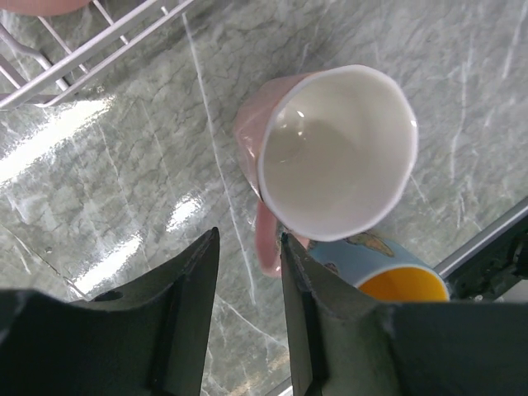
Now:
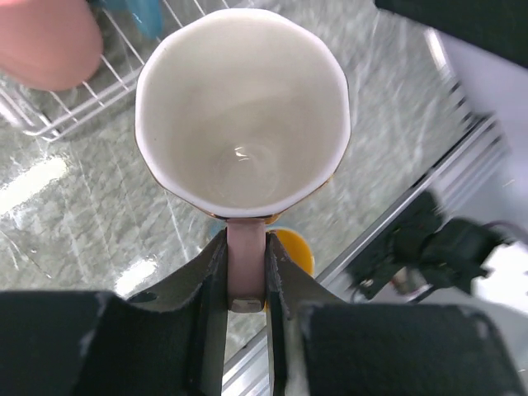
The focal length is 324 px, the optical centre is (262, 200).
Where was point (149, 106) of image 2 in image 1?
moved
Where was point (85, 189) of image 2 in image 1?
[110, 169]
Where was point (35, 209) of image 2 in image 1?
[44, 196]
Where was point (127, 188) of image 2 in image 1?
[169, 169]
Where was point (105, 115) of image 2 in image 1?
[135, 57]
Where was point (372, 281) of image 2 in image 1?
[481, 297]
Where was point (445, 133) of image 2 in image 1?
out of view
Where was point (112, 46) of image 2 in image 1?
out of view
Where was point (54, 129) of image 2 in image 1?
[57, 76]
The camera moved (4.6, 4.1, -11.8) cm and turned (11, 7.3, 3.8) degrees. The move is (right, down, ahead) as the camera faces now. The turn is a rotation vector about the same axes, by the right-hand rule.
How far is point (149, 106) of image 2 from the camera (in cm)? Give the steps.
Same point in image 1: it moved, so can't triangulate
Depth by eye ≈ 12.1 cm
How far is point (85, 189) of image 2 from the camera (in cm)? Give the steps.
Same point in image 1: (110, 169)
Lens distortion: small
With the camera's turn undone = (110, 169) rotated by (-11, -7.3, -3.8) degrees = (56, 244)
Disparity in y = 244 - 189 = 55 px
Pixels from centre = 244 - 200 = 44 px
Depth = (focal length · move down - pixels from centre · move ahead) / disparity = (324 · 4.1 - 44 · (-11.8)) / 55 = (1328.4 - (-519.2)) / 55 = 1847.6 / 55 = 33.6 cm
